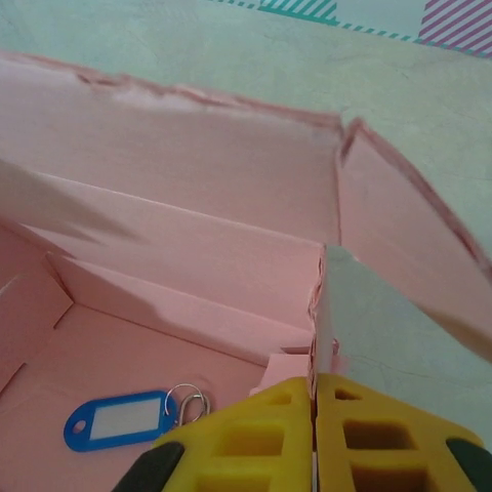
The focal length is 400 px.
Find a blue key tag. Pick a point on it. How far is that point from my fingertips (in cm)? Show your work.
Where the fingertips would meet: at (313, 399), depth ≈ 9.3 cm
Blue key tag: at (128, 419), depth ≈ 18.2 cm
Ahead = object depth − fingertip depth = 18.2 − 9.3 = 8.9 cm
Right of the fingertips ≈ -8.3 cm
Down from the fingertips ≈ 4.3 cm
Distance = √(ahead² + right² + down²) = √(8.9² + (-8.3)² + 4.3²) = 12.9 cm
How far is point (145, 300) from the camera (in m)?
0.185
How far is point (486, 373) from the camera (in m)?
0.198
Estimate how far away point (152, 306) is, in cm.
18.7
